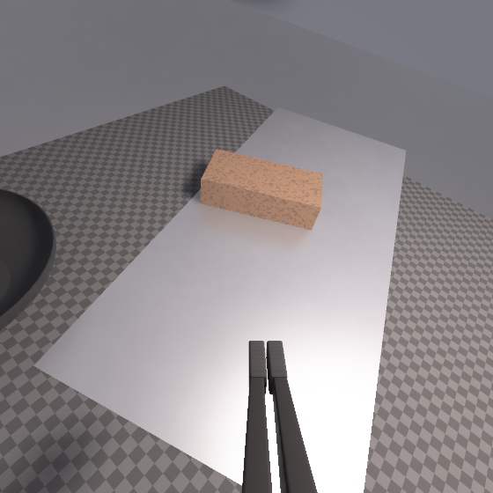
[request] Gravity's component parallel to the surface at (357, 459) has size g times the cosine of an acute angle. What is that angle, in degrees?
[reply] 90 deg
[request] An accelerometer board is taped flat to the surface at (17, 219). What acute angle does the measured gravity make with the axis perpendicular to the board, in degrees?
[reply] 43 deg
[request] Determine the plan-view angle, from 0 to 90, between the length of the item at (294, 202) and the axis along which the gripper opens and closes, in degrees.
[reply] 11 deg
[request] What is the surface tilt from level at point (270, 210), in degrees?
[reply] 90 deg
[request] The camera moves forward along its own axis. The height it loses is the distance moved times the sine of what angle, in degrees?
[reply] 48 deg
